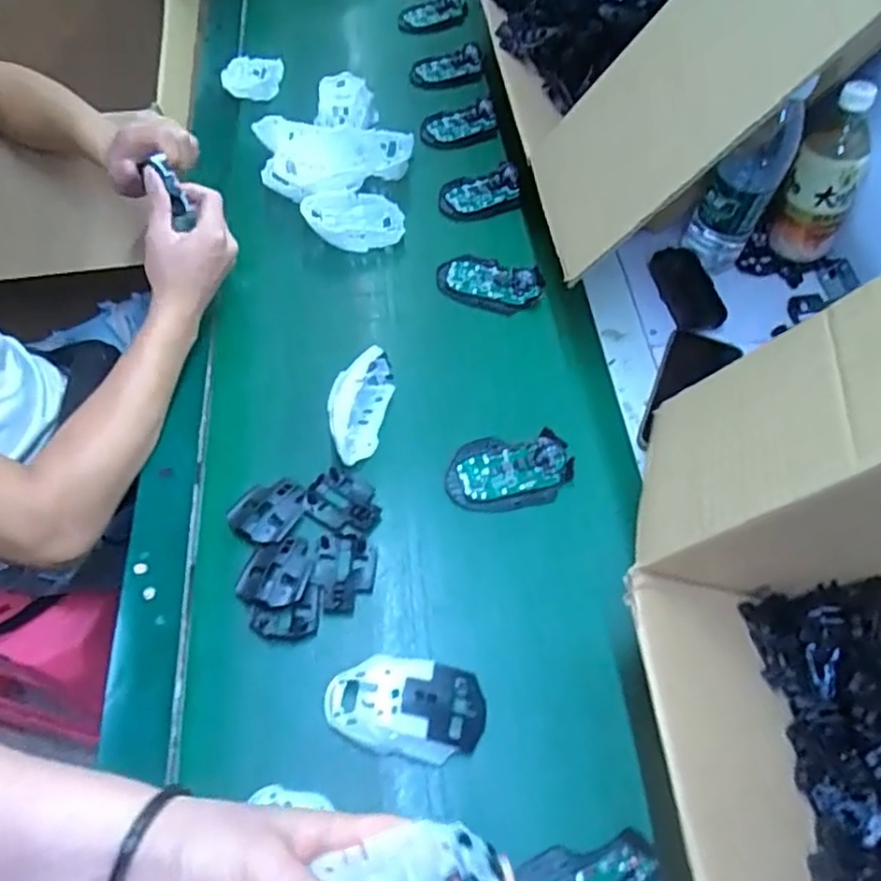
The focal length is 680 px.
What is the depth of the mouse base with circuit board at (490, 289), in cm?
74.9
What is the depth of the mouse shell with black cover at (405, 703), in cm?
50.3
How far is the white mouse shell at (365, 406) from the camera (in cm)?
62.7
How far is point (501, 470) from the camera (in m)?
0.617
